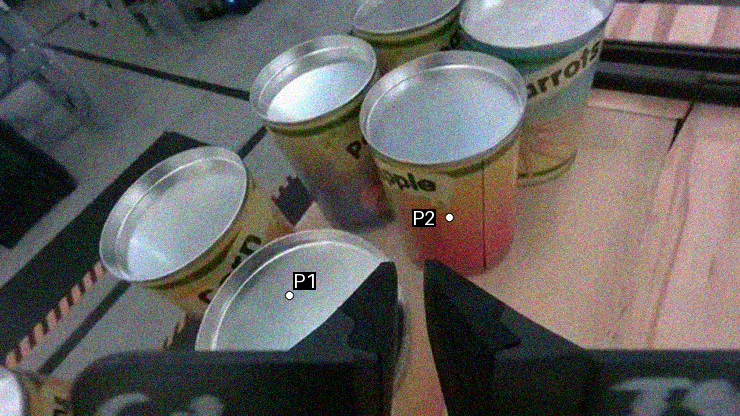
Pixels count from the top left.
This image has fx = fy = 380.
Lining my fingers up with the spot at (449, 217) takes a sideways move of 0.9 inches to the right.
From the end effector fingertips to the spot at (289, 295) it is 1.8 inches.
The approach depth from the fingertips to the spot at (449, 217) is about 2.1 inches.
